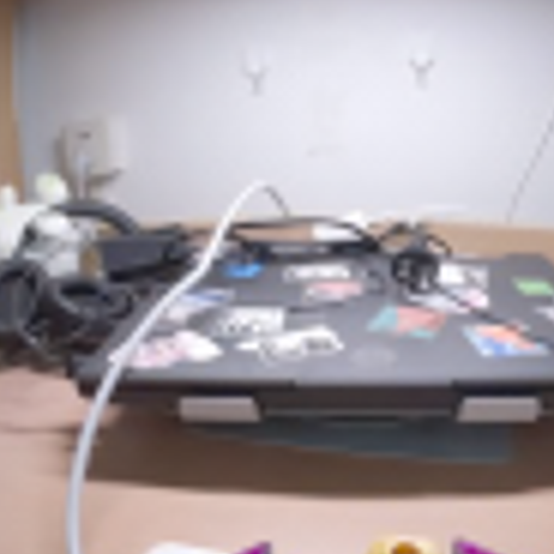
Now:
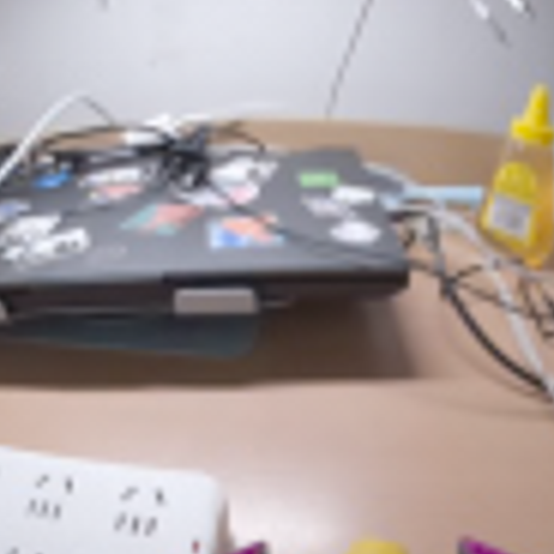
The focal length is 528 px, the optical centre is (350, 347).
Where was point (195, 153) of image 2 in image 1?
[425, 256]
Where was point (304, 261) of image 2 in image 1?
out of view
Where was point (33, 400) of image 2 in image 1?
[286, 508]
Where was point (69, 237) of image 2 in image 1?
[314, 335]
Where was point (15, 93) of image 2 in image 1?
[158, 173]
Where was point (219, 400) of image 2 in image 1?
[499, 507]
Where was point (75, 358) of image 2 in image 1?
[322, 463]
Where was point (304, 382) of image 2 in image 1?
out of view
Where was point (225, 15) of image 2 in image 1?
[386, 111]
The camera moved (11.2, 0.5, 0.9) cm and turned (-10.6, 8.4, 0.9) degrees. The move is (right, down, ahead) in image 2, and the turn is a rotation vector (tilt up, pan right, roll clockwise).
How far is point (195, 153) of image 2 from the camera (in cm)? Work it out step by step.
Match in image 1: (425, 256)
Lens distortion: too large to triangulate
Depth by eye ≈ 36.2 cm
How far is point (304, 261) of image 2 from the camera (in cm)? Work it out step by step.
Match in image 1: out of view, so can't triangulate
Depth by eye ≈ 28.6 cm
